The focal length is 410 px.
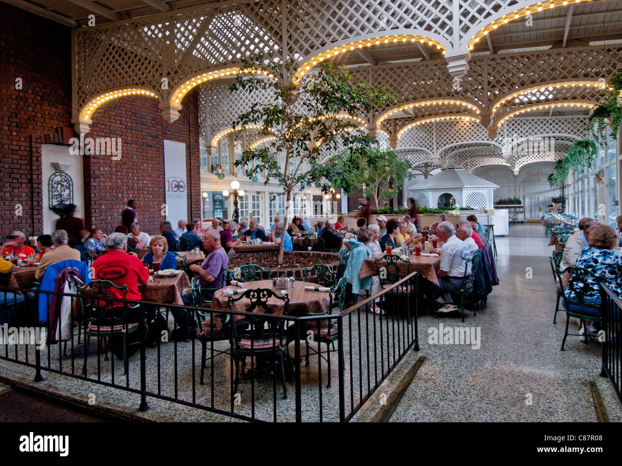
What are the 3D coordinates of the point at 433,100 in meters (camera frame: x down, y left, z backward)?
(-3.25, -3.00, -10.09)

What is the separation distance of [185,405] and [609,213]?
13.2m

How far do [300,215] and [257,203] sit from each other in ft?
13.9

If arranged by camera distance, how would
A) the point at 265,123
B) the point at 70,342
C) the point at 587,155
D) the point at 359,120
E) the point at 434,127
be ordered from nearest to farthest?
the point at 70,342 < the point at 265,123 < the point at 359,120 < the point at 587,155 < the point at 434,127

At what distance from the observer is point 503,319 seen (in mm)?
5520

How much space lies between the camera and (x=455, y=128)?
15.8 meters

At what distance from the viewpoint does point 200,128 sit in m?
13.2

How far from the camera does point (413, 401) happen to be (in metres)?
3.23

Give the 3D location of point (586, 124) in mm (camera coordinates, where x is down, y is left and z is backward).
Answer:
(-3213, -8194, -12266)

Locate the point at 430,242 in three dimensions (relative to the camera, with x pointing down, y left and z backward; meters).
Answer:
(0.19, -2.24, -7.72)

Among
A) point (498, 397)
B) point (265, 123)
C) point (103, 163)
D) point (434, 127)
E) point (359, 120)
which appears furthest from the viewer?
point (434, 127)

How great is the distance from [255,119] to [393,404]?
4846mm

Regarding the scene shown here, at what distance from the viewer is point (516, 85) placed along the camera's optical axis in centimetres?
958

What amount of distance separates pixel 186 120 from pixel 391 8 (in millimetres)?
7543

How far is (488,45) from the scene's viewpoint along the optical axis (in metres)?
10.0

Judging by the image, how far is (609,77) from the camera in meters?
8.84

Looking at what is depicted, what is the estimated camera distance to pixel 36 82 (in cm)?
843

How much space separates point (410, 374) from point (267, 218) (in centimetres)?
1507

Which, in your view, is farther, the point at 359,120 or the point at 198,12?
the point at 359,120

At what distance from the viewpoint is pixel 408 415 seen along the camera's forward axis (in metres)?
3.01

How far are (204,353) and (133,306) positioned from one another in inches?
43.4

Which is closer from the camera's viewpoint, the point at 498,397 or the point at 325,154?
the point at 498,397

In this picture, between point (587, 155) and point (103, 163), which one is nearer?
point (103, 163)
